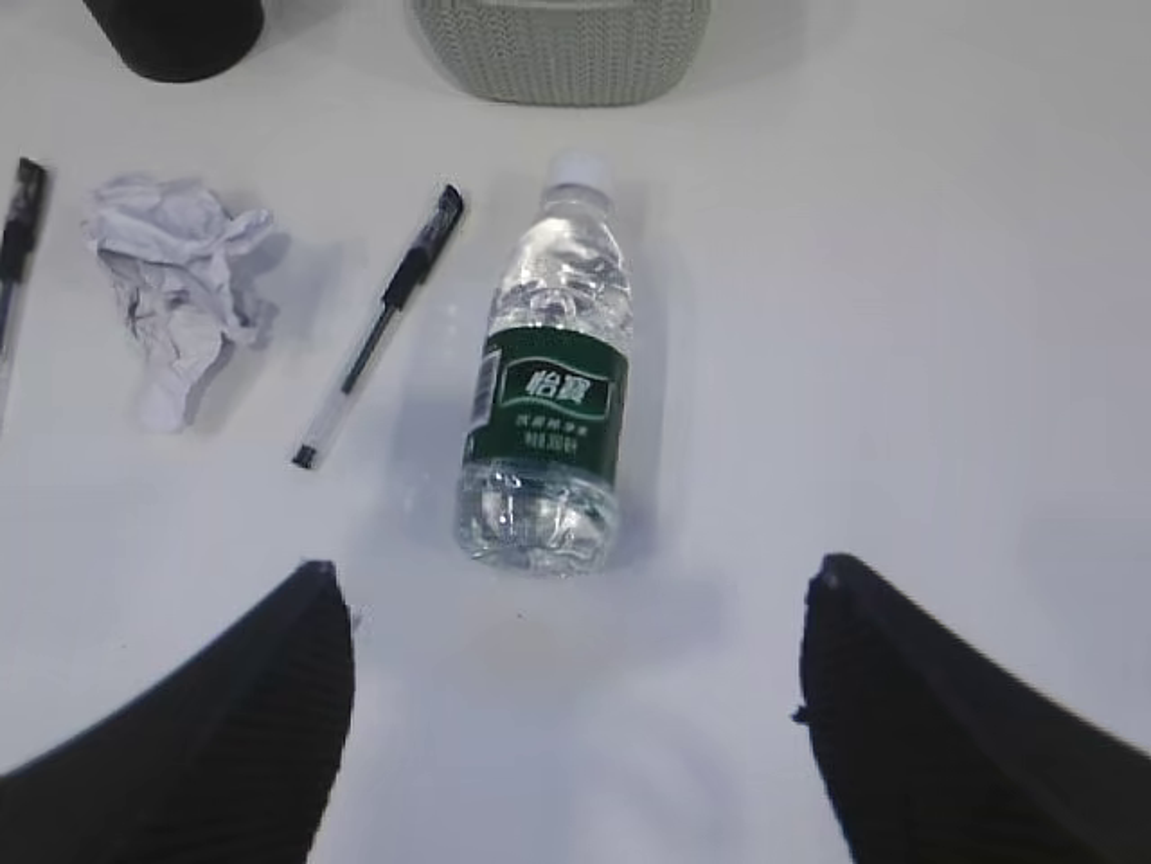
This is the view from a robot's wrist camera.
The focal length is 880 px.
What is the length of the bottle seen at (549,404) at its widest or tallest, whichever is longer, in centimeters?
16.7 cm, roughly.
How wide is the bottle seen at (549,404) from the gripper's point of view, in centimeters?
Something like 5.8 cm.
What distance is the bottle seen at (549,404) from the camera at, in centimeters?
The camera is 32.4 cm from the bottle seen at (549,404).
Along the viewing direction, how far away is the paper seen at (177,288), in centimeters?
36.5 cm or so.
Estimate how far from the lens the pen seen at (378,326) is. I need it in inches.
It's about 15.7 in away.
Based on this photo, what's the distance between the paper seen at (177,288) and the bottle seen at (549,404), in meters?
Approximately 0.166 m.
